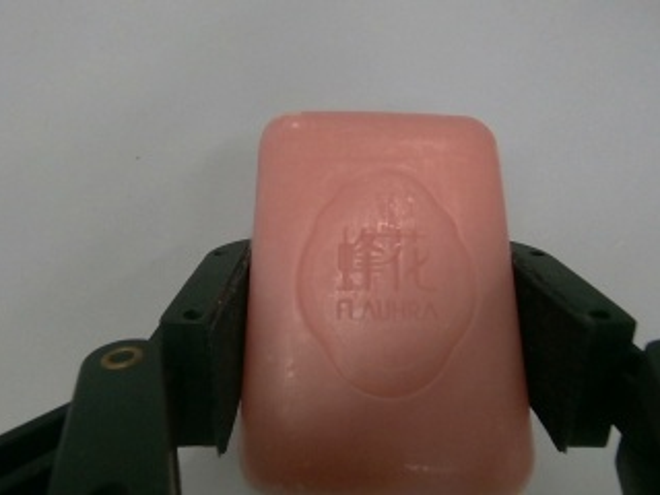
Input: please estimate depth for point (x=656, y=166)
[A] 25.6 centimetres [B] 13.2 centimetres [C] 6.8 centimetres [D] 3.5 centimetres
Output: B
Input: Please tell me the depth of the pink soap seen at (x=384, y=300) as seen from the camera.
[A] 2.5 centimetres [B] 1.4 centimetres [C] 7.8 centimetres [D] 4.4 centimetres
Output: C
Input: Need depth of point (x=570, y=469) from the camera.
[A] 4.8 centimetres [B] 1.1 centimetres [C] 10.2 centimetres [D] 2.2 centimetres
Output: C
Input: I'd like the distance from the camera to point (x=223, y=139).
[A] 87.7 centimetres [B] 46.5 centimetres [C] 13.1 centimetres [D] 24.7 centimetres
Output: C
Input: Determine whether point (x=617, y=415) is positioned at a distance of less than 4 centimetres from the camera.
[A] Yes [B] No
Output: B
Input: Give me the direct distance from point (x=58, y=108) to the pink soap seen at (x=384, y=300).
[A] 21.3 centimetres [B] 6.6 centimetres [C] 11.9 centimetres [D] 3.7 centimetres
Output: C
